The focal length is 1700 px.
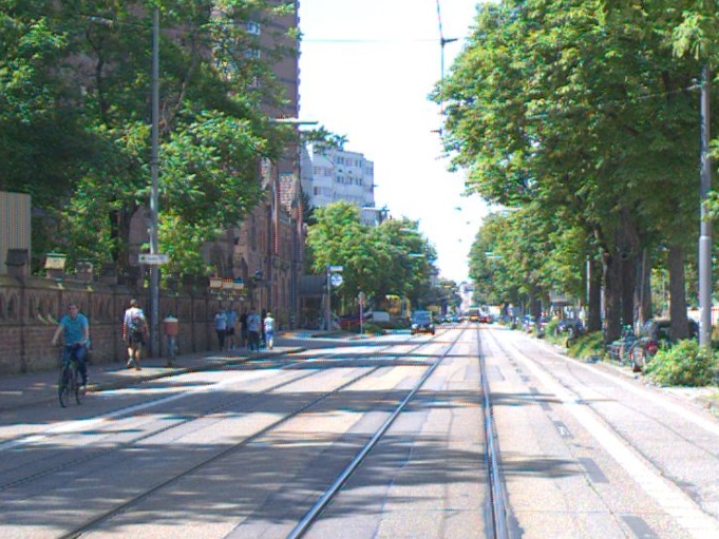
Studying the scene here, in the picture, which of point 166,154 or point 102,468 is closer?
point 102,468

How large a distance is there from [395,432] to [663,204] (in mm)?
20750

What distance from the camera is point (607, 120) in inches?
1659

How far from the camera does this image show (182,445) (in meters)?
21.1

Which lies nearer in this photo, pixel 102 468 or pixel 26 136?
pixel 102 468

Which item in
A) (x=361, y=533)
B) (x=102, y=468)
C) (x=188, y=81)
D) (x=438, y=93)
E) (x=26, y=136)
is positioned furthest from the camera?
(x=188, y=81)

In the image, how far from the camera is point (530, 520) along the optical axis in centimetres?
1296

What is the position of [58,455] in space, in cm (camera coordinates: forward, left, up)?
(2014, 347, -206)

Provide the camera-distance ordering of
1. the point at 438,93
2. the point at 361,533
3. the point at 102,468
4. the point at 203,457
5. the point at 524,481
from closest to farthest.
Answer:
the point at 361,533 → the point at 524,481 → the point at 102,468 → the point at 203,457 → the point at 438,93

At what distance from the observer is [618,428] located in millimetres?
24144

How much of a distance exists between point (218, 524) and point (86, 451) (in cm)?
801

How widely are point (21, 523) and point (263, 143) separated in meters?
49.2

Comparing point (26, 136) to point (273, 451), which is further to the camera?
point (26, 136)

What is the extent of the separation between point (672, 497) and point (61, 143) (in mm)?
38045

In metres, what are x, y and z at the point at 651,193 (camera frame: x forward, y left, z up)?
(41.05, -7.11, 1.78)

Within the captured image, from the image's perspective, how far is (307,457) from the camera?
19.0 metres

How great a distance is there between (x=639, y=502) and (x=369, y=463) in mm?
4698

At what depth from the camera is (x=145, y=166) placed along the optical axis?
64.6 meters

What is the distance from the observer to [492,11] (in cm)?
4290

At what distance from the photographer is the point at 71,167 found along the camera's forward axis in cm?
5172

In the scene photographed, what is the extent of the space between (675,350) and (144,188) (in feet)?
93.9

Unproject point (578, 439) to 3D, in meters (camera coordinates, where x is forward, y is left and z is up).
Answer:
(21.72, -2.80, -2.08)

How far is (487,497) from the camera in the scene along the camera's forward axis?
48.2 feet
